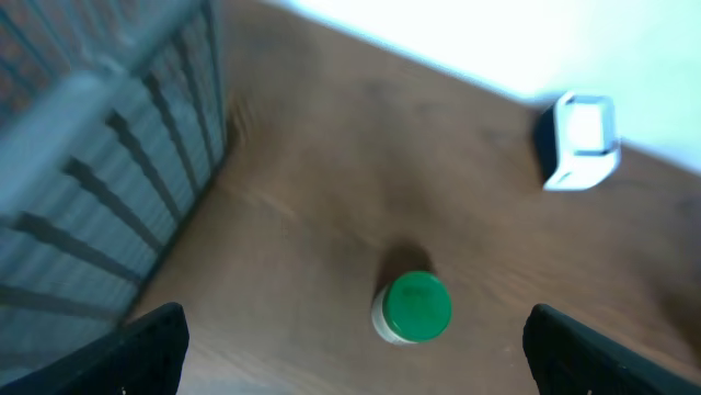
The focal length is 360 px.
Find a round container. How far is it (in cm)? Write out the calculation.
Position in the image: (412, 311)
Edge pixels: (396, 280), (426, 340)
Span in pixels = √((426 − 396)² + (340 − 280)²) = 67 px
True span ≈ 6.2 cm
Distance from the camera = focal length × true span ÷ span in pixels = 360 × 6.2 ÷ 67 = 33.3 cm
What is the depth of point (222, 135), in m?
0.41
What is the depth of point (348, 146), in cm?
51.4
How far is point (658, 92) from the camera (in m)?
0.51
